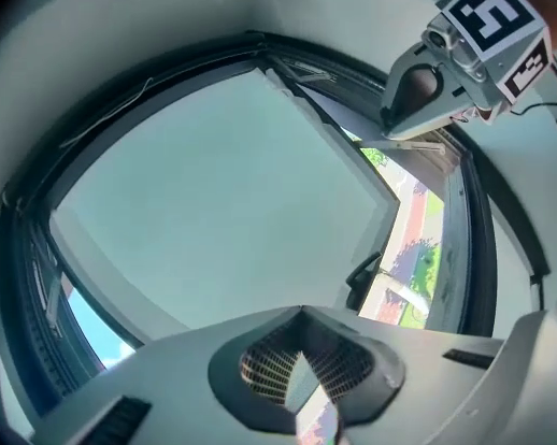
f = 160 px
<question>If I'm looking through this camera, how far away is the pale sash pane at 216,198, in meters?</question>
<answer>about 0.363 m</answer>
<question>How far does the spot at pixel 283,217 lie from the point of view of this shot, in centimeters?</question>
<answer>about 40.4 cm</answer>
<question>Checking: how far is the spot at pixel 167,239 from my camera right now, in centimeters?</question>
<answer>about 31.4 cm</answer>
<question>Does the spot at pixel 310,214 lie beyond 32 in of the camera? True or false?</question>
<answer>false</answer>
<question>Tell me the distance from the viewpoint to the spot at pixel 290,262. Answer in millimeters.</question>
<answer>about 385 mm</answer>
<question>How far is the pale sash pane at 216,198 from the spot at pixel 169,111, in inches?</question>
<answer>about 11.8 in</answer>
